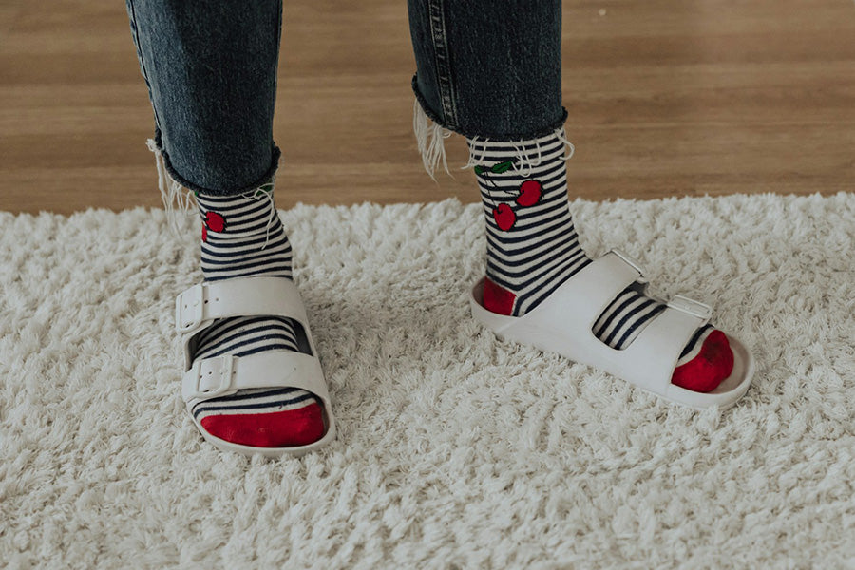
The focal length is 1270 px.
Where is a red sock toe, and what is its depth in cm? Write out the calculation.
Pixel: (269, 427)
Edges: (202, 427), (323, 426)
Apparent size = sqrt((323 - 202)**2 + (427 - 426)**2) = 121 px
Physical size ~ 9.5 cm
Depth = focal length * physical size / apparent size = 1270 * 9.5 / 121 = 99.7 cm
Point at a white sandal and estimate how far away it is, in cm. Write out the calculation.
Pixel: (632, 361)
Edges: (475, 287), (751, 375)
Apparent size = sqrt((751 - 475)**2 + (375 - 287)**2) = 290 px
Physical size ~ 24.0 cm
Depth = focal length * physical size / apparent size = 1270 * 24.0 / 290 = 105.1 cm
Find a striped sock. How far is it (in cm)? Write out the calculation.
Pixel: (559, 253)
Edges: (467, 141), (711, 389)
Apparent size = sqrt((711 - 467)**2 + (389 - 141)**2) = 348 px
Physical size ~ 28.8 cm
Depth = focal length * physical size / apparent size = 1270 * 28.8 / 348 = 105.1 cm
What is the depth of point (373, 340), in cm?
111.4
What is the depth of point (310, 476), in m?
0.982
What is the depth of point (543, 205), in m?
1.043
